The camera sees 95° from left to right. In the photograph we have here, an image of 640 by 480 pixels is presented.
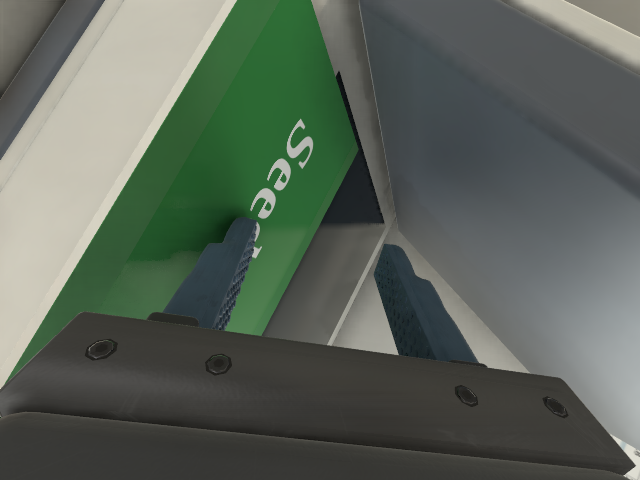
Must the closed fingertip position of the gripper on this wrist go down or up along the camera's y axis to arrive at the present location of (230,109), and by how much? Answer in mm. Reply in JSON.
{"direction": "up", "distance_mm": 55}

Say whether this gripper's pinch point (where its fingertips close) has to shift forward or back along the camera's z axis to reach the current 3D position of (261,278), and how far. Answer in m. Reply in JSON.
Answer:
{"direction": "forward", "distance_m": 0.036}

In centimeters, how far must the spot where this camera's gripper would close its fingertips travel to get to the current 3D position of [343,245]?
17.1

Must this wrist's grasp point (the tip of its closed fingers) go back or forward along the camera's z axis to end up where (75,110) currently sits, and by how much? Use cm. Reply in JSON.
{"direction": "forward", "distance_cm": 2.4}

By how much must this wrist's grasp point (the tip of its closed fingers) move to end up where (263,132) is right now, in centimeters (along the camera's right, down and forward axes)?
(-2.5, -5.4, -1.7)

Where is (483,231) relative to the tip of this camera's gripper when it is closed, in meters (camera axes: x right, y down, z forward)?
(0.113, -0.010, 0.051)

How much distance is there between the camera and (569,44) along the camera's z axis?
0.337 feet

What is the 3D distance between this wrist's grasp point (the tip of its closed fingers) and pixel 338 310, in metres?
0.290

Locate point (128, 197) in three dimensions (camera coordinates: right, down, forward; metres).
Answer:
(-0.061, -0.014, 0.094)

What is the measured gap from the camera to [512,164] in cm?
12.8

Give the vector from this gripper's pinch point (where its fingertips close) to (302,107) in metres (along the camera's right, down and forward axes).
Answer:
(-0.008, -0.073, 0.000)

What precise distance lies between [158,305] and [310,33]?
138mm

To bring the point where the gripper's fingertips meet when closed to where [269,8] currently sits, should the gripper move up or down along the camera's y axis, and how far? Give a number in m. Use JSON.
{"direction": "up", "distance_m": 0.091}

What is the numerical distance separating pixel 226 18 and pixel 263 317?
0.569 feet

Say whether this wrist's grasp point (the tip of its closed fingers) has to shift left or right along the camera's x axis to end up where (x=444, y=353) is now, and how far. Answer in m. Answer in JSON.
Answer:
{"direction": "right", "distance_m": 0.038}

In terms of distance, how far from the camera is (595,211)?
0.351 ft

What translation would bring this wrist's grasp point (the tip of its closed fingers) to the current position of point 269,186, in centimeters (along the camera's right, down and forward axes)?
(-2.6, -3.3, 0.3)

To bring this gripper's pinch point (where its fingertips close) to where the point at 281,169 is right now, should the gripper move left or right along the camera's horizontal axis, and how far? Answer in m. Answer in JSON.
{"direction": "left", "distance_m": 0.020}

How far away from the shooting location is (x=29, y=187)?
0.561 ft

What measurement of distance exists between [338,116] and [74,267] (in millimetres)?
158
